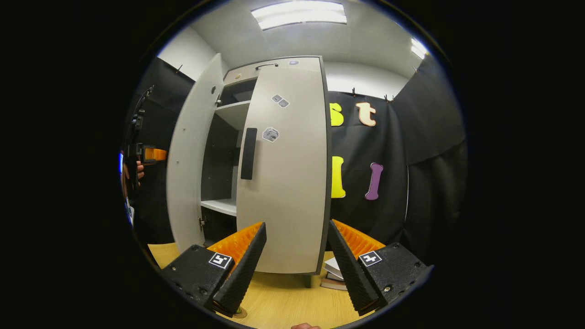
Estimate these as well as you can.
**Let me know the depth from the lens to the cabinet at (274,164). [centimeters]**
35.0 cm.

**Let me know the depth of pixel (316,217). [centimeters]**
34.2 cm.

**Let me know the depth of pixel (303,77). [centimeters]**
36.9 cm.

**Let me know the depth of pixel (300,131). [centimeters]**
36.0 cm.

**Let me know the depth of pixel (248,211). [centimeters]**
34.0 cm.

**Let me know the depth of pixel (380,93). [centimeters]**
77.5 cm.

